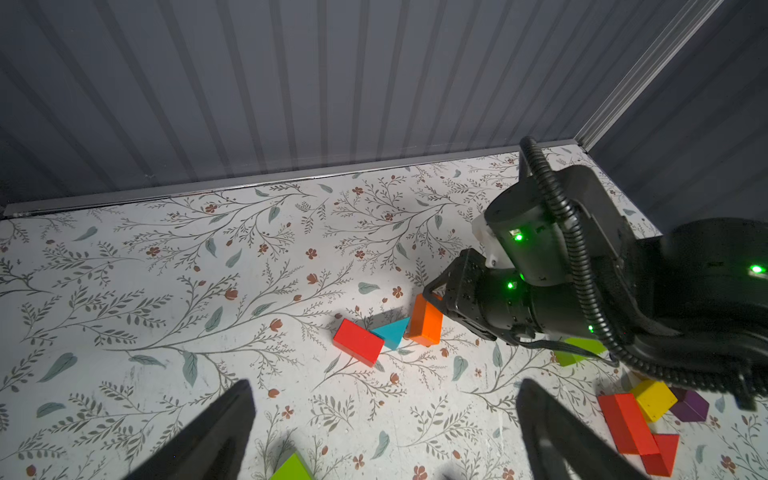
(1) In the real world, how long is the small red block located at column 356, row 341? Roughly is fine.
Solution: roughly 0.06 m
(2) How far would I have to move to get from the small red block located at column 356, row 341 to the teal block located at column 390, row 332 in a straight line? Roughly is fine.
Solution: roughly 0.04 m
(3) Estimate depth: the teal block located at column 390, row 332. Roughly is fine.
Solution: roughly 0.34 m
